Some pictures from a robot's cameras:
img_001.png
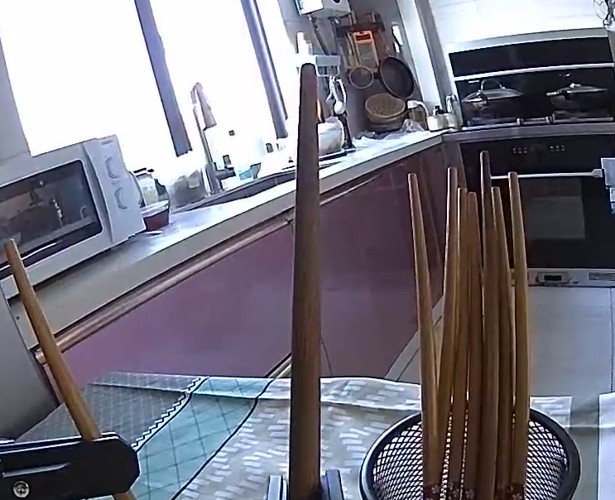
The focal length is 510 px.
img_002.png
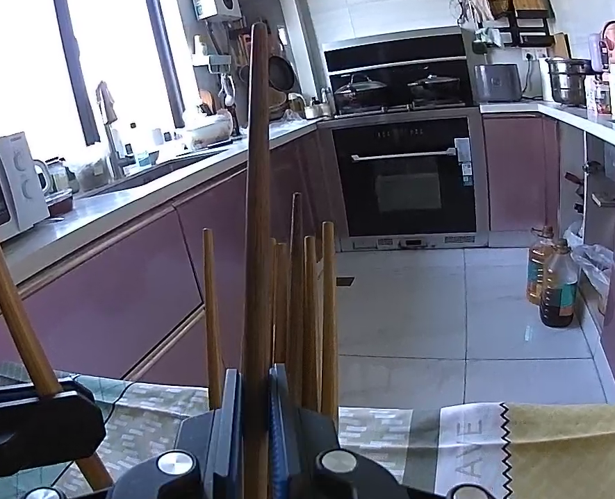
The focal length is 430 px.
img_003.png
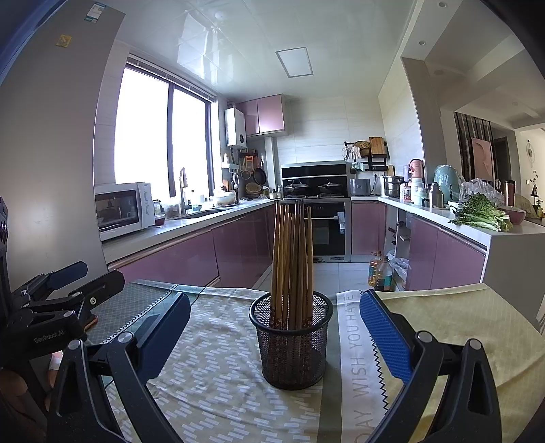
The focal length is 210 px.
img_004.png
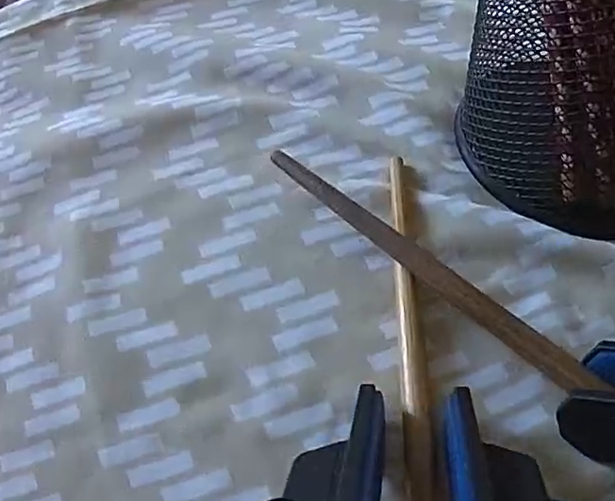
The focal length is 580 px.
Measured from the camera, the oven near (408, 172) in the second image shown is 2.28 m away.
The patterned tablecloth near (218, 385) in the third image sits 0.20 m from the camera.
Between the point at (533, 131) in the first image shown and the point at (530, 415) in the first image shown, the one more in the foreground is the point at (530, 415) in the first image shown.
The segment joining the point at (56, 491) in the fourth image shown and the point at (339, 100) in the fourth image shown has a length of 0.15 m.
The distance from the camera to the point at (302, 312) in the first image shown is 0.11 m.
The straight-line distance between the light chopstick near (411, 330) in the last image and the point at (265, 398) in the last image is 0.04 m.
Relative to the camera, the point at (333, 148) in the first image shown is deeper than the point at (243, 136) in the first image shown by 0.32 m.
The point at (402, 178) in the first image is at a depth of 1.99 m.
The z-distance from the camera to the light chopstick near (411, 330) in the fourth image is 0.14 m.
